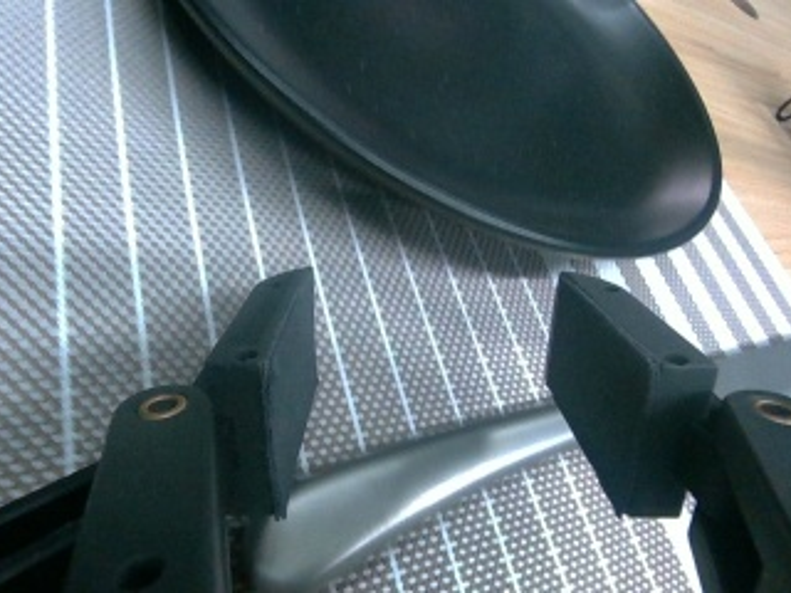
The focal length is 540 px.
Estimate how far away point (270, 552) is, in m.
0.076
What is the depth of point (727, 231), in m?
0.234
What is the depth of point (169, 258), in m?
0.109
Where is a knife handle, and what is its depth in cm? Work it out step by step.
Pixel: (406, 487)
Endpoints: (379, 449), (419, 520)
Apparent size = √((419 - 379)² + (520 - 449)²) = 81 px
Actual size ≈ 1.6 cm
Depth = focal length × actual size / apparent size = 540 × 1.6 / 81 = 10.7 cm
